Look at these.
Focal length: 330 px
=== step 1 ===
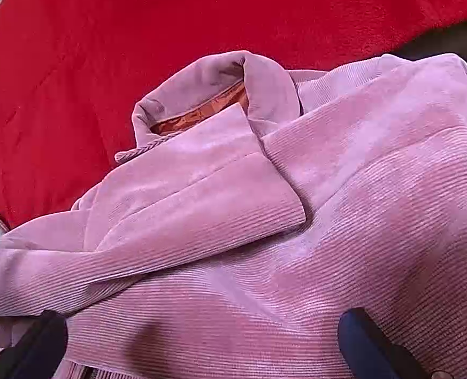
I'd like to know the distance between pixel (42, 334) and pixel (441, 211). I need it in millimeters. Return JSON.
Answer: {"answer_mm": 144}
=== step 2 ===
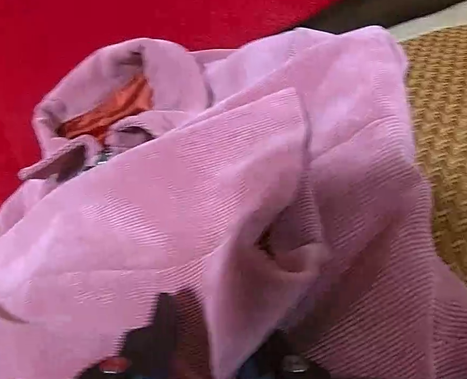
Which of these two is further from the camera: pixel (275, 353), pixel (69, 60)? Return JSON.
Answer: {"answer": "pixel (69, 60)"}
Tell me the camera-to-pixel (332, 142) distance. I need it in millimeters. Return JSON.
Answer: {"answer_mm": 126}
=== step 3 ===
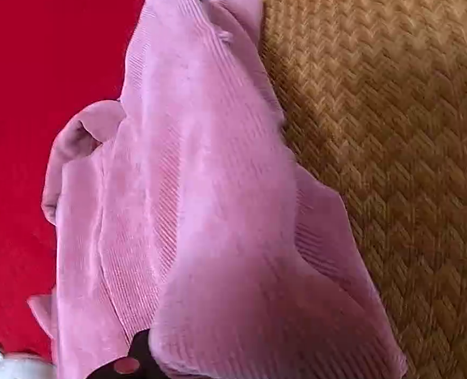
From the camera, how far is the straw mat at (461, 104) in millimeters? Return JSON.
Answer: {"answer_mm": 101}
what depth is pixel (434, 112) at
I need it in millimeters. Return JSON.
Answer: {"answer_mm": 111}
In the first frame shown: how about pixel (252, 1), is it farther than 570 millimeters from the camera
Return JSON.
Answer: {"answer": false}
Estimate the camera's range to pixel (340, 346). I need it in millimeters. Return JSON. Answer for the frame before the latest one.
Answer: {"answer_mm": 92}
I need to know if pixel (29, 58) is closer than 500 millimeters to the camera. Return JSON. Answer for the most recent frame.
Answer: {"answer": true}
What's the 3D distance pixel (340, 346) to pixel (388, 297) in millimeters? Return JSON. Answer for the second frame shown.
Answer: {"answer_mm": 22}
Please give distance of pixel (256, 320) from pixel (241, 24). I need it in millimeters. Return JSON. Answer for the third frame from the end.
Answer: {"answer_mm": 278}
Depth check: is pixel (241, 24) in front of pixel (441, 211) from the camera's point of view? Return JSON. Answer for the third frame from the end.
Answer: {"answer": false}
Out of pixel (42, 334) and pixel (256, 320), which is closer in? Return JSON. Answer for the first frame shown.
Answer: {"answer": "pixel (42, 334)"}
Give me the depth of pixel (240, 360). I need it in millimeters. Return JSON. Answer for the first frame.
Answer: {"answer_mm": 112}
